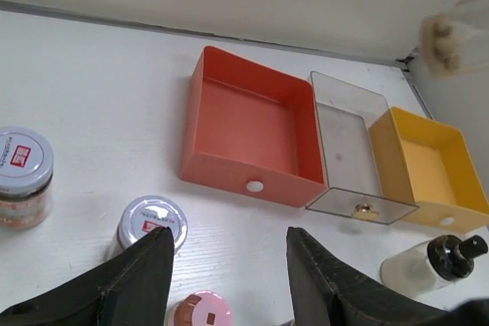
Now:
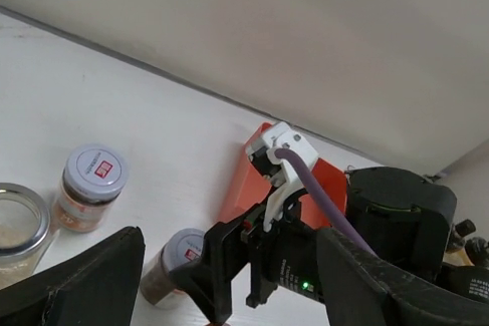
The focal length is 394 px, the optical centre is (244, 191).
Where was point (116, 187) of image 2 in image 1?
[45, 170]
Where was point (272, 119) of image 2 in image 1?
[216, 39]
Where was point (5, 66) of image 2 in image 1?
out of view
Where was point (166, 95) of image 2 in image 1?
[85, 42]
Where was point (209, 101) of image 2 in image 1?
[138, 36]
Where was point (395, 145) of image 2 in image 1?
[358, 35]
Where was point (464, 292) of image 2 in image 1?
moved
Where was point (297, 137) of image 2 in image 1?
moved
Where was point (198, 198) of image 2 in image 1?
[152, 152]
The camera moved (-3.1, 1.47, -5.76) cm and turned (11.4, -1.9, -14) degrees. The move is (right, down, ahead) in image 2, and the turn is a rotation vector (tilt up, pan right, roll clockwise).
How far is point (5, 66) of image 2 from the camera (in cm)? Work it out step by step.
Same point in image 1: out of view, so can't triangulate
Estimated depth ≈ 50.6 cm
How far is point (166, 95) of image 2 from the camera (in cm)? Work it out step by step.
Same point in image 1: (85, 42)
Lens distortion: small
Without the rotation = (85, 42) rotated by (-11.4, 1.9, 14) degrees = (137, 97)
Parallax in x = 137 − 166 = -29 px
Pixels from centre = 137 − 244 = -107 px
Depth = (focal length × move right − pixels from centre × move ahead) ÷ parallax = (394 × (-3.1) − (-107) × (-5.76)) ÷ (-29) = (-1221.4 − 616.32) ÷ (-29) = -1837.72 ÷ (-29) = 63.4 cm
